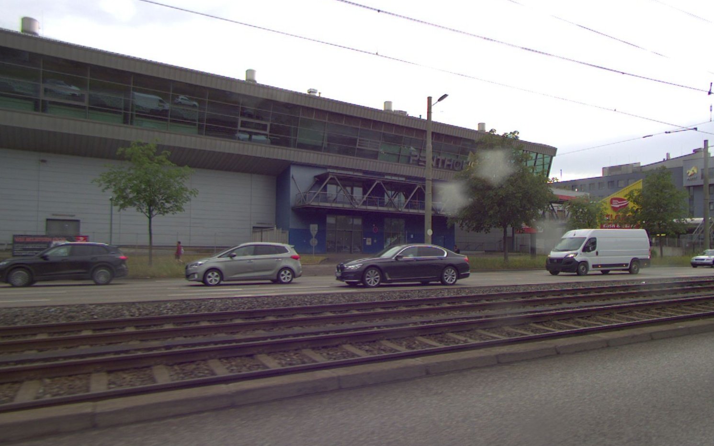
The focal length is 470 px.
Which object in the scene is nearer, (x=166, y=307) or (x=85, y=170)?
(x=166, y=307)

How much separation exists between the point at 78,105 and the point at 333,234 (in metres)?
25.2

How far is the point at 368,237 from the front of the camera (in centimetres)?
5242

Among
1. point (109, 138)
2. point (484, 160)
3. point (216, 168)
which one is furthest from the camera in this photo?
point (216, 168)

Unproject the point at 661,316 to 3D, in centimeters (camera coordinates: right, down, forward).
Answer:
(569, 167, 871)

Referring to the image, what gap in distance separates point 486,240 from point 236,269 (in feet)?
182

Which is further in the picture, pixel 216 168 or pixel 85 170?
pixel 216 168

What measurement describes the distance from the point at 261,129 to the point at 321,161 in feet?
22.9

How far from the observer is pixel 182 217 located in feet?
147

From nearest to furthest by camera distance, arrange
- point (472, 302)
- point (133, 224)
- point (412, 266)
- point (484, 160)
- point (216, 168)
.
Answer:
point (472, 302), point (412, 266), point (484, 160), point (133, 224), point (216, 168)

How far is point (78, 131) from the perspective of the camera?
37.1 meters

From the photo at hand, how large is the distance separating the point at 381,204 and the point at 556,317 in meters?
40.6

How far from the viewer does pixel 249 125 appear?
44425 mm

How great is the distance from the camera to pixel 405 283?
16043 mm

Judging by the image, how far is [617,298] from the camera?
1146 centimetres

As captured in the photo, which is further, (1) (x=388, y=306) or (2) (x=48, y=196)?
(2) (x=48, y=196)

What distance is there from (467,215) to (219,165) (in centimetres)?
2465

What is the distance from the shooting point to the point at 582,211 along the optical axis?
130 ft

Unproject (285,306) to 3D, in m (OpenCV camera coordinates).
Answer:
(-1.54, 1.73, 10.09)

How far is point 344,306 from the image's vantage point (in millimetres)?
10675

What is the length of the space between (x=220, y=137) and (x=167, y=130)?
4.54 meters

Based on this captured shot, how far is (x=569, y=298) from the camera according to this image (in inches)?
473

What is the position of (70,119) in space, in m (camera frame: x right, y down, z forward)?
(-22.04, -7.65, 36.68)
